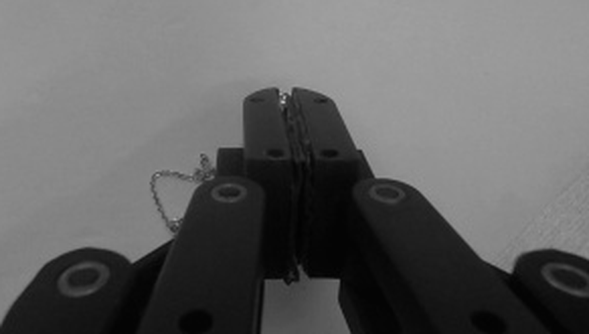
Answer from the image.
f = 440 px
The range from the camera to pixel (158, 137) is 109 millimetres.
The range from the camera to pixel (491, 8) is 128 millimetres.
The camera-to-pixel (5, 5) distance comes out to 108 millimetres.
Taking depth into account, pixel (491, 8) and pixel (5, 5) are 135 millimetres apart.
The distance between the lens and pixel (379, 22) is 122 millimetres.
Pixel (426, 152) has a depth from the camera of 118 millimetres.
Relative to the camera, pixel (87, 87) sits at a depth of 108 millimetres.
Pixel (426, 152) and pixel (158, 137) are 69 millimetres apart.
